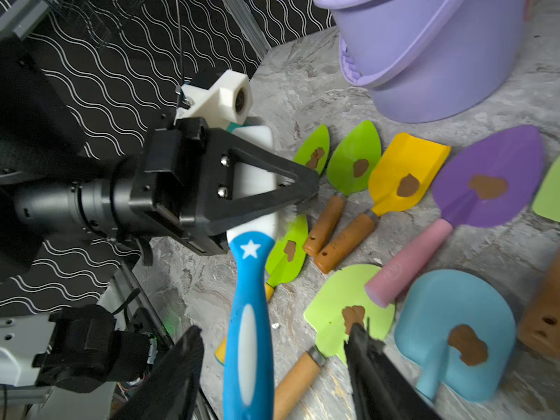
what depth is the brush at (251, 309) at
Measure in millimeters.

approx. 115 mm

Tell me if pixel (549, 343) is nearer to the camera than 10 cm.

no

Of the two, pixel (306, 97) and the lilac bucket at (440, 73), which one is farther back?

pixel (306, 97)

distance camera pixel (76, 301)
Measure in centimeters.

approx. 55.6 cm

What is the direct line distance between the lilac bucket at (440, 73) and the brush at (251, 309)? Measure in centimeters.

approx. 27.7 cm

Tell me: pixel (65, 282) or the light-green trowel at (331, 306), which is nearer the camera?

the light-green trowel at (331, 306)

